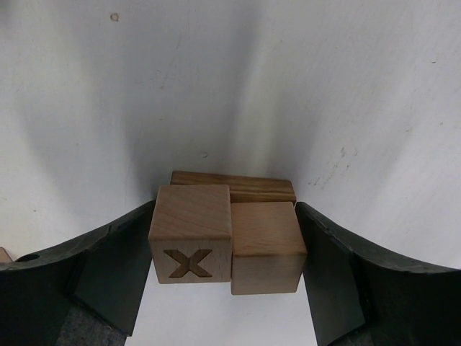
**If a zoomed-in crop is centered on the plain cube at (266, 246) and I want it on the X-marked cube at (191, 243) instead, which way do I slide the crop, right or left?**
Left.

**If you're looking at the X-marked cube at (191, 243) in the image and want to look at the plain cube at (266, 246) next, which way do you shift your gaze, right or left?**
Right.

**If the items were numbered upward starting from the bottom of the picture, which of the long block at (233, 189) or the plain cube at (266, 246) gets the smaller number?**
The plain cube.

